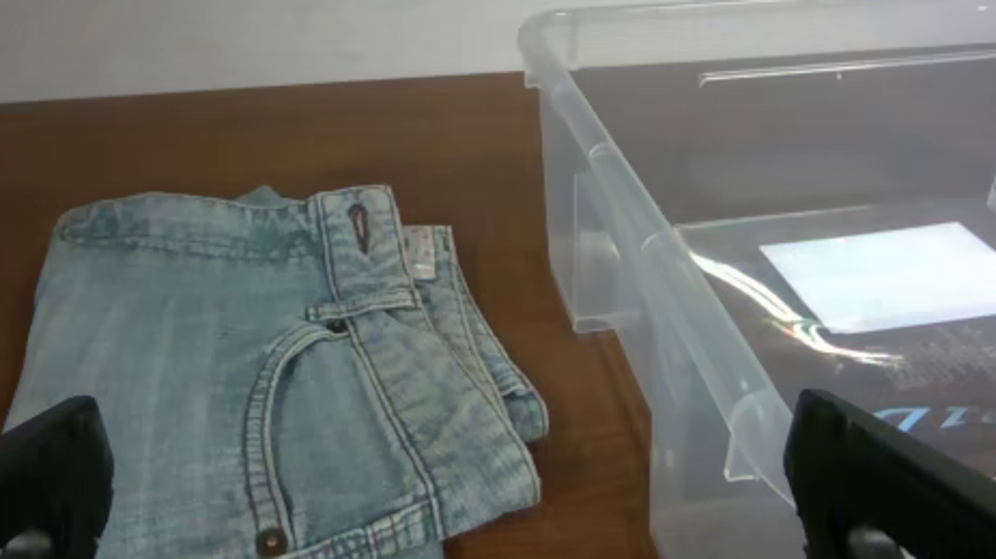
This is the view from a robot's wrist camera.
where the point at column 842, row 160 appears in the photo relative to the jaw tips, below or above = above
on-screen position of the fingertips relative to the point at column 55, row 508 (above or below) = above
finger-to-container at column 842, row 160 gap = 380 mm
